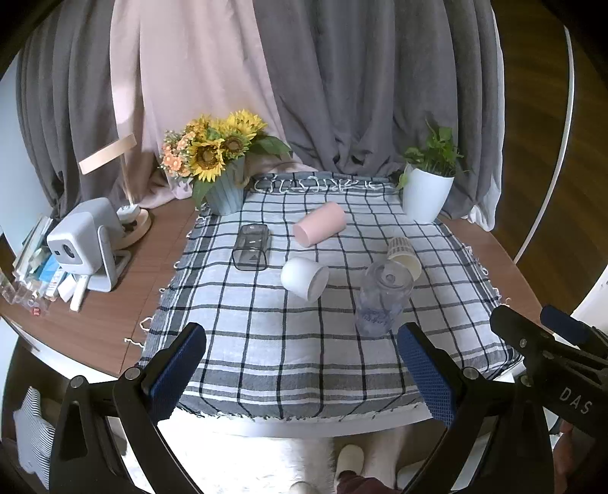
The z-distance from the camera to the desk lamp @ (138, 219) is 0.575 m.
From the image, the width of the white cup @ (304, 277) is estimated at 0.081 m.
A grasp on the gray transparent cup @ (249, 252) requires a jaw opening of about 0.073 m.
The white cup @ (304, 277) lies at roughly 0.369 m from the camera.
